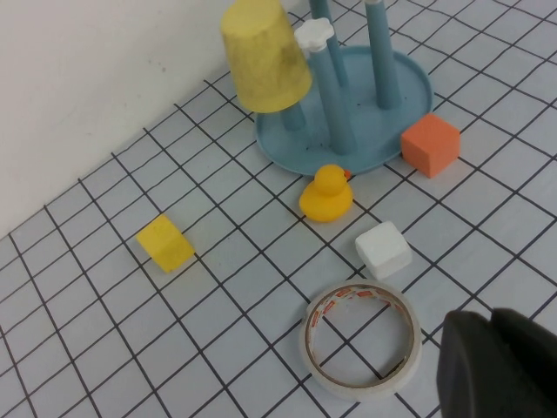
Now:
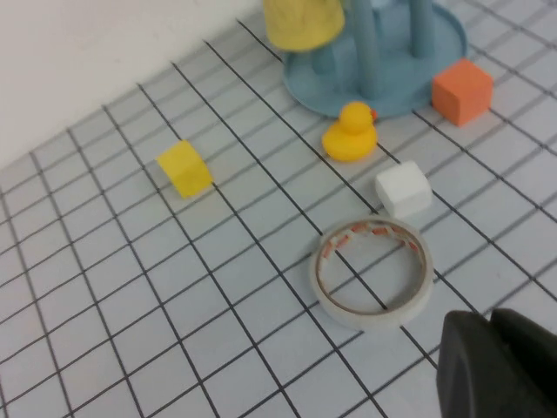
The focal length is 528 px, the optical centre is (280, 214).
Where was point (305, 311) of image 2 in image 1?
[299, 385]
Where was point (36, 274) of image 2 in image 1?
[26, 367]
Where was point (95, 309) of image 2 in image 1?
[88, 401]
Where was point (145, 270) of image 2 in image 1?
[135, 354]
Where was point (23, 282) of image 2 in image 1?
[13, 376]
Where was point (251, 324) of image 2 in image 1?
[246, 405]
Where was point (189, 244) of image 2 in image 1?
[176, 321]
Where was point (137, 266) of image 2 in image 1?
[126, 351]
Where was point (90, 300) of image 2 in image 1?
[83, 391]
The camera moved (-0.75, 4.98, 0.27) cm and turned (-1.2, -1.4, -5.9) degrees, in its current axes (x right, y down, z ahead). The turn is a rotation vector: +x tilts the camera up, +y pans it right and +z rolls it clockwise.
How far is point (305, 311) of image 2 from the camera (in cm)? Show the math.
Match in image 1: (299, 385)
Lens distortion: small
Corrected for the turn = (299, 385) rotated by (1.2, 1.4, 5.9) degrees = (295, 375)
Parallax in y = 375 - 311 = 64 px
Pixels from centre = 375 - 214 = 161 px
Depth = (focal length * move down - pixels from centre * move ahead) / parallax = (528 * 4.98 - 161 * 0.27) / 64 = (2629.44 - 43.47) / 64 = 2585.97 / 64 = 40.4 cm
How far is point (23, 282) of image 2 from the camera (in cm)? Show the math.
Match in image 1: (13, 376)
Lens distortion: small
Corrected for the turn = (13, 376) rotated by (1.2, 1.4, 5.9) degrees = (16, 335)
Parallax in y = 335 - 282 = 53 px
Pixels from centre = 335 - 214 = 121 px
Depth = (focal length * move down - pixels from centre * move ahead) / parallax = (528 * 4.98 - 121 * 0.27) / 53 = (2629.44 - 32.67) / 53 = 2596.77 / 53 = 49.0 cm
